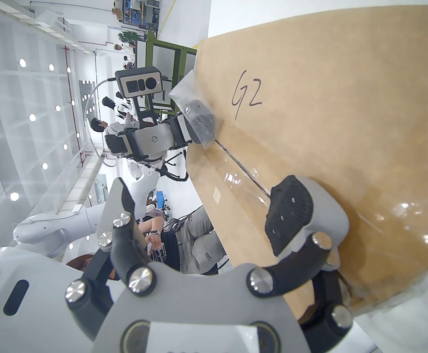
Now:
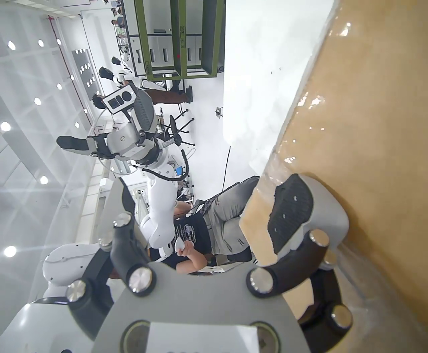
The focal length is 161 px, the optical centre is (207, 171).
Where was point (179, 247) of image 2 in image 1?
hidden
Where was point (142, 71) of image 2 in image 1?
[143, 104]
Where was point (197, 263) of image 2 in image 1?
hidden
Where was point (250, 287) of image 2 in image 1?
on the gripper
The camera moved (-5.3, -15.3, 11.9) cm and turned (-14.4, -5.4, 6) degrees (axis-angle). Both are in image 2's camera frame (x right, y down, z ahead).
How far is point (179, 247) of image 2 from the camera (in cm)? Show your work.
Match in image 1: hidden, so can't triangulate
Depth by eye ≈ 93.7 cm
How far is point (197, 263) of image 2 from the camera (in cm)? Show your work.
Match in image 1: hidden, so can't triangulate
Depth by eye ≈ 93.9 cm
